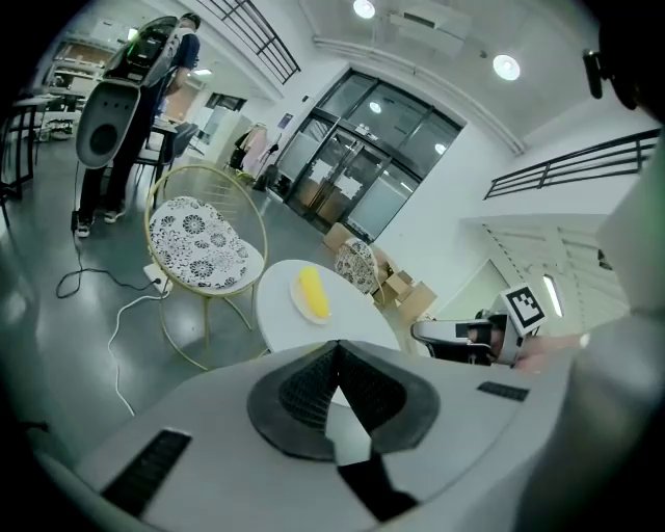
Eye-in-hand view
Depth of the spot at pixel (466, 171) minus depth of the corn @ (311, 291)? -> 228 centimetres
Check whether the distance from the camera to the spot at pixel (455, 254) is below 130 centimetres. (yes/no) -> no
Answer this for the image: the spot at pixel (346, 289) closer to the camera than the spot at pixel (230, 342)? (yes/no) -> yes
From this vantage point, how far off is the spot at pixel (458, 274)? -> 318 centimetres
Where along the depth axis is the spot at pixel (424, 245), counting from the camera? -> 326 centimetres
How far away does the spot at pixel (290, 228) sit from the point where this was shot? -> 302 centimetres
